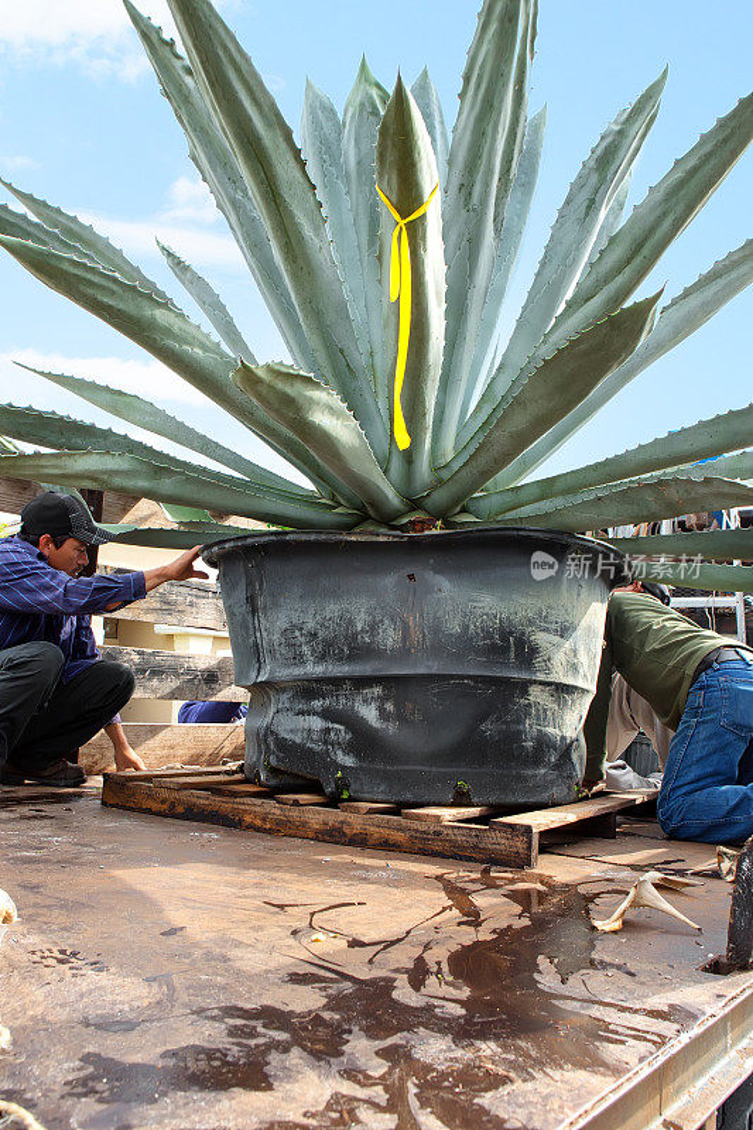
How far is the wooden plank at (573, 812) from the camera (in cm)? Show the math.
Edge pixels: (497, 826), (655, 789)
True size ~ 33.2 cm
Size in the image = sqrt((655 - 497)**2 + (826 - 789)**2) = 162 px
Focal length ~ 830 px
Distance from the camera = focal length * true size / size in the image = 830 * 33.2 / 162 = 170.1 cm
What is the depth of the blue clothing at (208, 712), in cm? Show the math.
Edge pixels: (178, 712), (247, 712)
True size ~ 32.7 cm
Size in the image = 247 - 178 = 69 px
Distance from the camera = focal length * true size / size in the image = 830 * 32.7 / 69 = 393.3 cm
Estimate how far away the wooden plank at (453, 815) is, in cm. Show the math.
Edge pixels: (400, 814), (491, 813)
True size ~ 17.2 cm
Size in the image = sqrt((491 - 400)**2 + (814 - 813)**2) = 91 px
Distance from the camera = focal length * true size / size in the image = 830 * 17.2 / 91 = 156.9 cm
